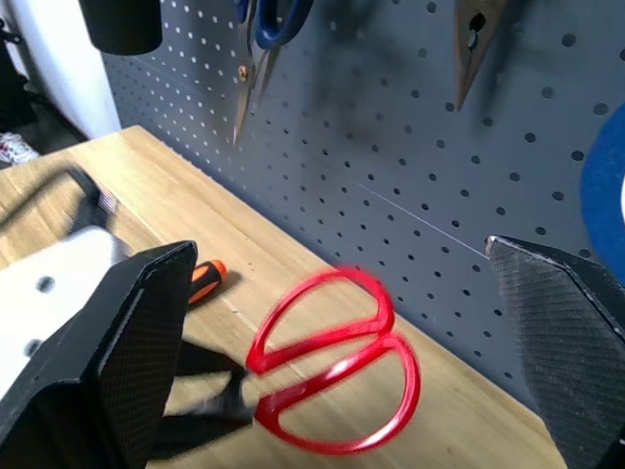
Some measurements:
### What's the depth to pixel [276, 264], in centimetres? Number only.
40.8

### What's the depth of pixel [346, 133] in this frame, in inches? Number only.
12.9

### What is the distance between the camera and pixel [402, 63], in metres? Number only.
0.259

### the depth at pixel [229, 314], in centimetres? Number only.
36.3

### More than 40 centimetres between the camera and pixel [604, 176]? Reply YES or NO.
NO.

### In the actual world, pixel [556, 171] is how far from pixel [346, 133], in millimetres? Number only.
151

